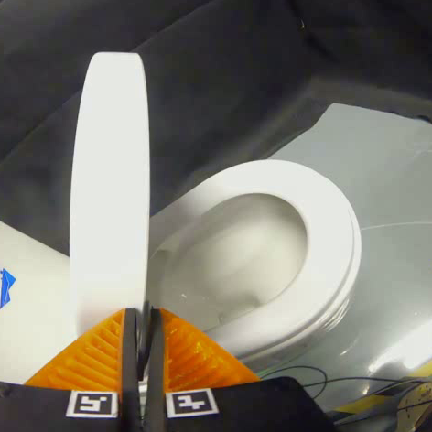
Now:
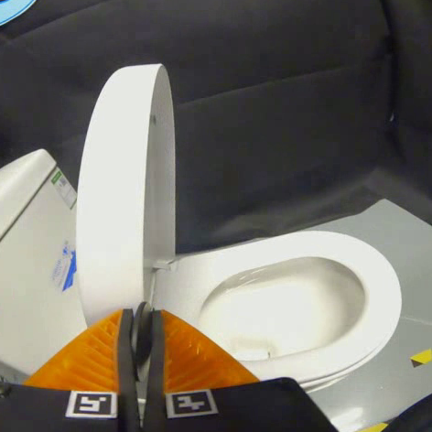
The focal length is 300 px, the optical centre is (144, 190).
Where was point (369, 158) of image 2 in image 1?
[298, 73]
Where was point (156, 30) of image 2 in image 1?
[21, 38]
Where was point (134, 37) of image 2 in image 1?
[3, 53]
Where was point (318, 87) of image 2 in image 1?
[204, 24]
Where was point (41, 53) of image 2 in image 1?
out of view
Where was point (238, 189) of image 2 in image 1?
[176, 151]
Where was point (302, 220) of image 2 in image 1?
[259, 157]
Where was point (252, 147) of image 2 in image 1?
[167, 107]
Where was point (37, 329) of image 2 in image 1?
out of view
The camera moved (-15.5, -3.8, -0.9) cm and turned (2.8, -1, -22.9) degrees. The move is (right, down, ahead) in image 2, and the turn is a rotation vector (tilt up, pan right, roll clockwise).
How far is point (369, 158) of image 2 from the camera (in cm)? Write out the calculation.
In image 1: (298, 73)
Lens distortion: too large to triangulate
Depth by eye ≈ 86.9 cm
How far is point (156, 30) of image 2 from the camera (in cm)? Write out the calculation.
In image 1: (21, 38)
Lens distortion: too large to triangulate
Depth by eye ≈ 70.5 cm
